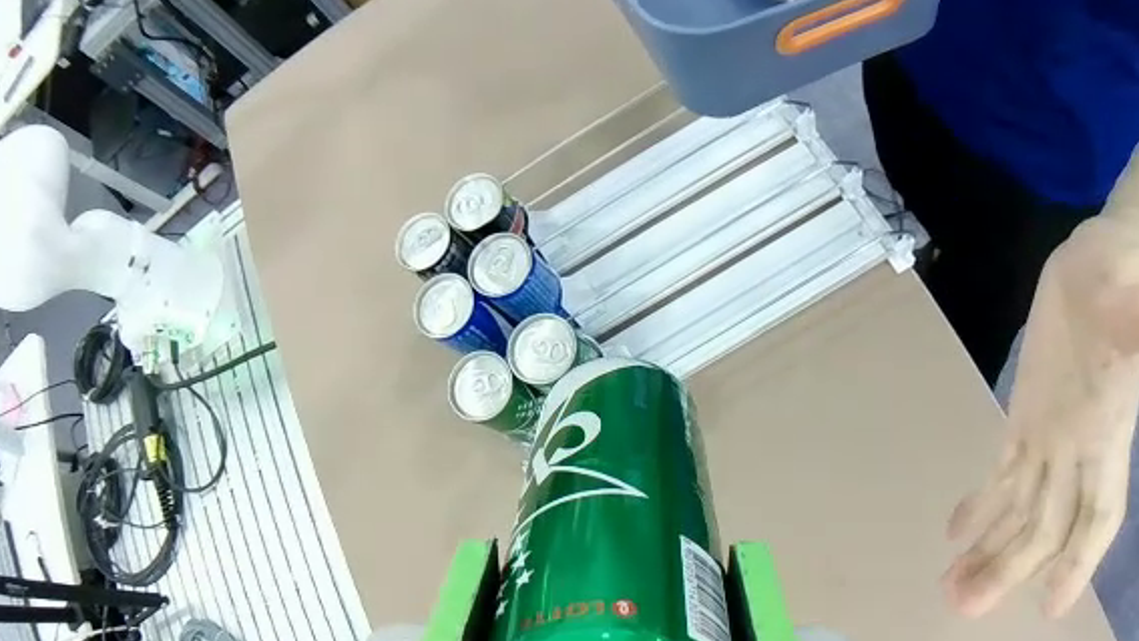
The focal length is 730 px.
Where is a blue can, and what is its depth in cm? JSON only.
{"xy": [450, 312], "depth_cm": 53.6}
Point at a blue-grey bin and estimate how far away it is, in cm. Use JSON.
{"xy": [728, 49], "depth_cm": 33.7}
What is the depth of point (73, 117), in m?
2.138
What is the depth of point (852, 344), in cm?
58.6
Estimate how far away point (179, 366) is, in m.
0.940
